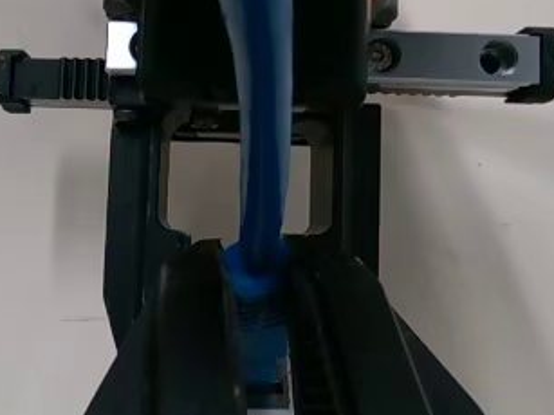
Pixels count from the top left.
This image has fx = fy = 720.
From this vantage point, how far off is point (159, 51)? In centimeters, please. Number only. 10.8
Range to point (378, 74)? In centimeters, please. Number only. 12.8
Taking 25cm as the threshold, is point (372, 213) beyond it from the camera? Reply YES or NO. NO.
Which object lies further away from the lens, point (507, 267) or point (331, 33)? point (507, 267)
